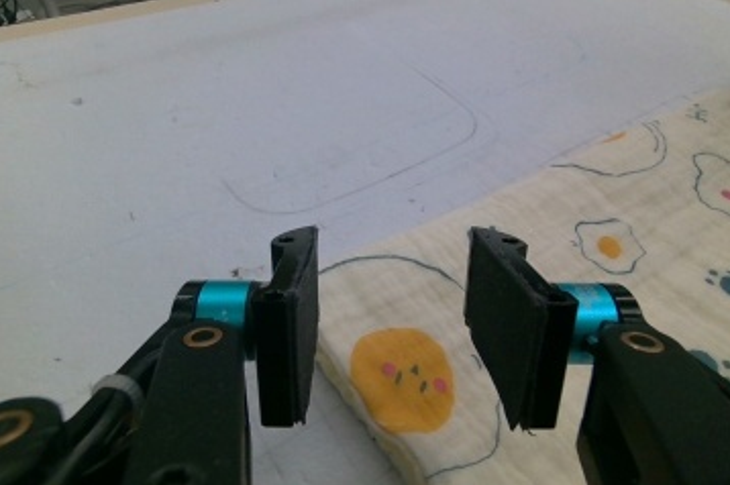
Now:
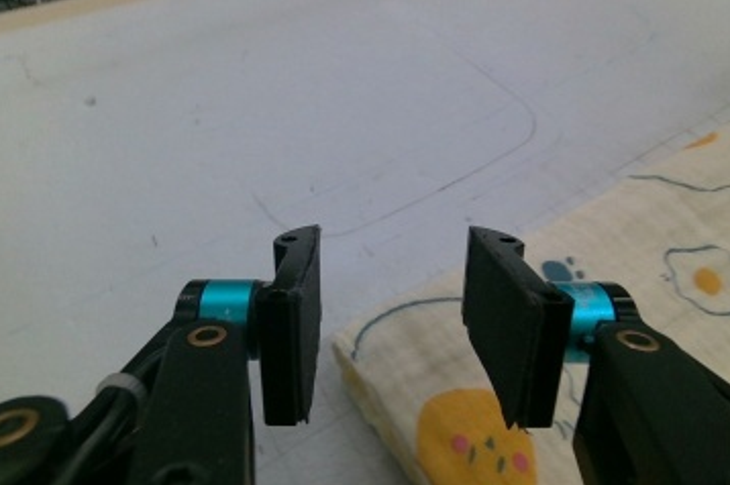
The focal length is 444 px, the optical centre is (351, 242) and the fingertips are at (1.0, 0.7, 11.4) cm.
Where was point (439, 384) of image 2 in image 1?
[374, 323]
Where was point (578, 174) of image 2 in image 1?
[509, 165]
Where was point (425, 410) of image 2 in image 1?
[360, 342]
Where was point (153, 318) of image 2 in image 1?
[129, 279]
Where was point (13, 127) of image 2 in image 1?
[5, 122]
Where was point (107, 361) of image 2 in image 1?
[84, 313]
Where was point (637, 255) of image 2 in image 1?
[551, 226]
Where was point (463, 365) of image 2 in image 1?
[396, 310]
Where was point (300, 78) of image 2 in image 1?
[270, 84]
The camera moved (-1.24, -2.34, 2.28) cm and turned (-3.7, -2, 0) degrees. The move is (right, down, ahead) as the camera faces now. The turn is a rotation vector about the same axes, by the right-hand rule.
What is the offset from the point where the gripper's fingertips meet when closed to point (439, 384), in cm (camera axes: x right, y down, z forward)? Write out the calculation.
Same point in image 1: (374, 323)
Lens distortion: small
With the camera's turn undone = (374, 323) rotated by (3.7, 2, 0) degrees = (389, 294)
Disparity in y = 294 - 384 = -90 px
Pixels from centre = 294 - 242 = 52 px
Depth = (focal length × move down - pixels from centre × move ahead) / disparity = (444 × (-2.34) - 52 × 2.28) / (-90) = (-1038.96 - 118.56) / (-90) = -1157.52 / (-90) = 12.9 cm
Right of the camera = (x - centre x) × depth / focal length = (439 - 351) × 12.9 / 444 = 2.6 cm
Down from the camera = (y - centre y) × depth / focal length = (384 - 242) × 12.9 / 444 = 4.1 cm
From the fingertips = (right, down, depth) - fingertips = (2.6, 4.1, 12.9) - (1.0, 0.7, 11.4) = (1.6, 3.4, 1.5) cm
Between the fingers? no
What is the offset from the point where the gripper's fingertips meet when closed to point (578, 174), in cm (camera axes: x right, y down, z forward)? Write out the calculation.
Same point in image 1: (509, 165)
Lens distortion: small
With the camera's turn undone = (509, 165) rotated by (3.7, 2, 0) degrees = (529, 134)
Disparity in x = 529 - 578 = -49 px
Pixels from centre = 529 - 351 = 178 px
Depth = (focal length × move right - pixels from centre × move ahead) / disparity = (444 × (-1.24) - 178 × 2.28) / (-49) = (-550.56 - 405.84) / (-49) = -956.4 / (-49) = 19.5 cm
Right of the camera = (x - centre x) × depth / focal length = (578 - 351) × 19.5 / 444 = 10.0 cm
Down from the camera = (y - centre y) × depth / focal length = (174 - 242) × 19.5 / 444 = -3.0 cm
From the fingertips = (right, down, depth) - fingertips = (10.0, -3.0, 19.5) - (1.0, 0.7, 11.4) = (9.0, -3.7, 8.1) cm
Between the fingers? no
